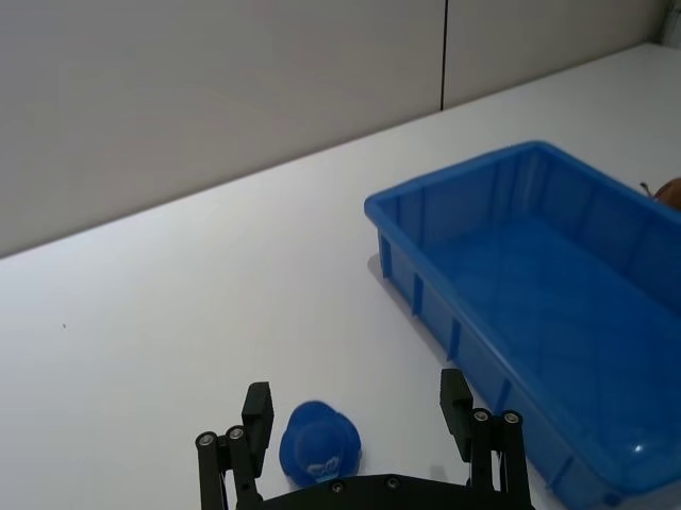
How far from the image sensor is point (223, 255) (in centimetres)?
40.4

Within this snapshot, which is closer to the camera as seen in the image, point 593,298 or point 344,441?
point 344,441

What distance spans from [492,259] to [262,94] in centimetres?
30.7

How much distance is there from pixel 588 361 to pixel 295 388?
200mm

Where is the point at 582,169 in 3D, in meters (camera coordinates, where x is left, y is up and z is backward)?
(-0.190, 0.064, -0.330)

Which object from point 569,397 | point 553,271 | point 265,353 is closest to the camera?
point 569,397

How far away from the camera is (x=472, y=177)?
0.351m

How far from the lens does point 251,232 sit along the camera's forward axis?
0.427 meters

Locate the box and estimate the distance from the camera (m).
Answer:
[468,173], 0.347 m

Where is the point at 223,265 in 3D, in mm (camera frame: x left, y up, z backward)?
(111, -15, -394)

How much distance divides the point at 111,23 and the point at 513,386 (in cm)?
43.1

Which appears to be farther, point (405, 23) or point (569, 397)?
point (405, 23)

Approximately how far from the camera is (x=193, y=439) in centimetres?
27.0

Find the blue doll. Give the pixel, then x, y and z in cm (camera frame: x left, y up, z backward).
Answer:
(317, 447), at (1.3, -10.6, -22.3)

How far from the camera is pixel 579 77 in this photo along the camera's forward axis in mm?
631

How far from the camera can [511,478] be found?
140 millimetres

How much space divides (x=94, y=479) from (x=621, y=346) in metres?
0.354

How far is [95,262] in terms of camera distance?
0.410 m

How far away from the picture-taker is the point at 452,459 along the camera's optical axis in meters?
0.248
